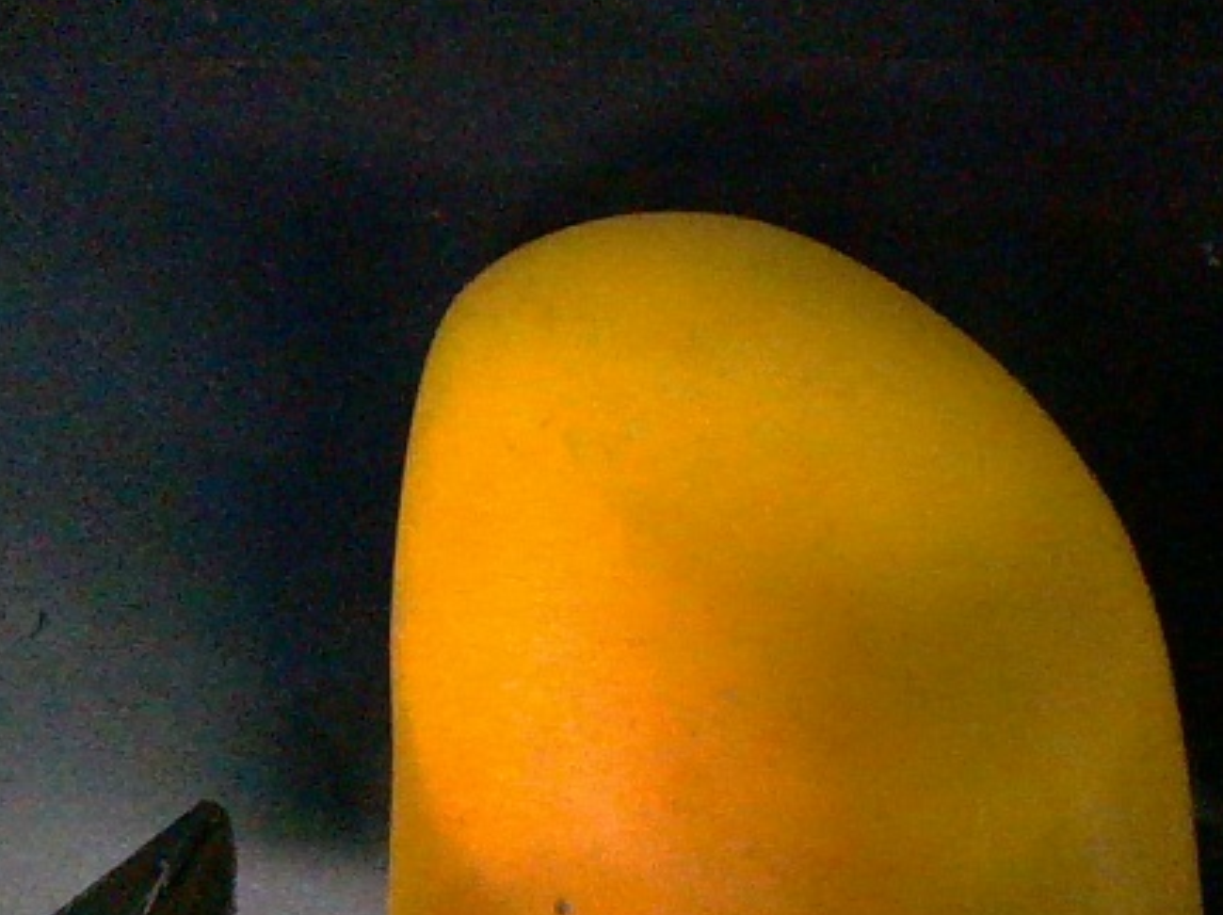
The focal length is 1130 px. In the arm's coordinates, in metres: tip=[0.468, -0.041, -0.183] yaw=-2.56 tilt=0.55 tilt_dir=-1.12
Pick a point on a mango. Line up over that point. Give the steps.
Mango: pixel (789, 617)
Going straight down, the gripper lands at: (690, 853)
Gap right in the image ~ 0.001 m
Gap up in the image ~ 0.021 m
Image right, in the arm's axes = (cos(yaw), sin(yaw)) = (cos(-2.56), sin(-2.56)) = (-0.836, -0.549)
Image up, in the arm's axes = (-sin(yaw), cos(yaw)) = (0.549, -0.836)
Move = gap right * image right + gap up * image up = 0.001 * (-0.836, -0.549) + 0.021 * (0.549, -0.836) = (0.011, -0.018) m
Target = tip + move = (0.468, -0.041) + (0.011, -0.018) = (0.479, -0.059) m
Length of the move = sqrt(0.011**2 + (-0.018)**2) = 0.021 m
Lined up before the move (within 0.02 m)? 0.021 >= 0.02, so no
